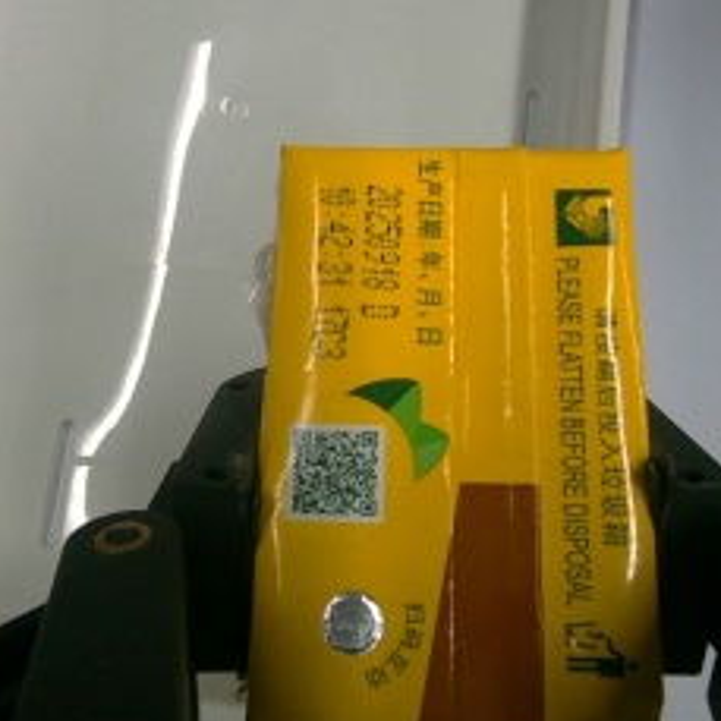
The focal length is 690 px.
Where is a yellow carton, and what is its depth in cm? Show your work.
Location: (458, 624)
Edges: (262, 448), (647, 448)
Size in pixels = 647 - 262 = 385 px
Actual size ≈ 4.3 cm
Distance = focal length * actual size / size in pixels = 690 * 4.3 / 385 = 7.7 cm
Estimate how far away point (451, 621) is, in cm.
7.1
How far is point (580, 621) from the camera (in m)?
0.071
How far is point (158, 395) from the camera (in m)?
0.193
